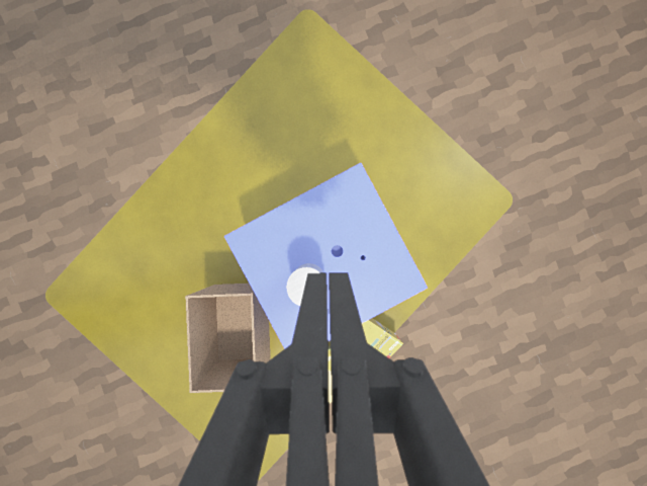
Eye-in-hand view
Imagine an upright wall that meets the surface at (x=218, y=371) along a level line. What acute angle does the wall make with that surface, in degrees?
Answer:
0°
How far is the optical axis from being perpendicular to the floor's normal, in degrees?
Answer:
90°
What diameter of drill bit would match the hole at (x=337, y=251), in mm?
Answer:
10 mm
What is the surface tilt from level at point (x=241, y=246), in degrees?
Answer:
0°
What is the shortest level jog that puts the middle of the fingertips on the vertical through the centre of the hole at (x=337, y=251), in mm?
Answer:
17 mm
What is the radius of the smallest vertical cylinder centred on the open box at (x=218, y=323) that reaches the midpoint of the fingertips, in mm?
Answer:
111 mm
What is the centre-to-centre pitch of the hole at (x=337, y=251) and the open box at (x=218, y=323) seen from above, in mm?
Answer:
128 mm
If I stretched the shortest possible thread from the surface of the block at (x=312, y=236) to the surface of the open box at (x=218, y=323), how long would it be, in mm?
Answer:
5 mm
